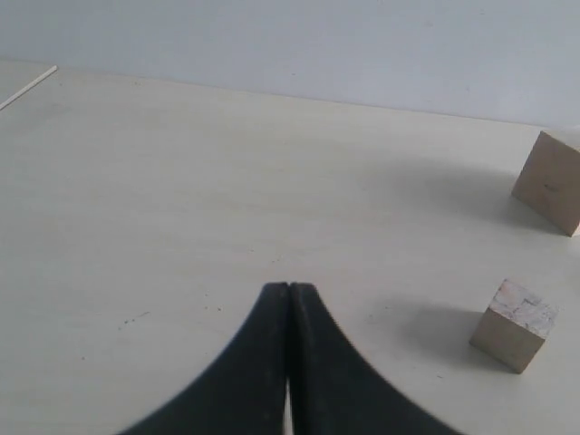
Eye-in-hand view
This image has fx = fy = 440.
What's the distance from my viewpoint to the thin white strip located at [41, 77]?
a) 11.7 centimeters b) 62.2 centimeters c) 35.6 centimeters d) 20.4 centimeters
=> b
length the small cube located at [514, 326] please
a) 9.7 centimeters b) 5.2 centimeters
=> b
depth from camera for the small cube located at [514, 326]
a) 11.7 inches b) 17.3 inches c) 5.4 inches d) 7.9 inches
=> a
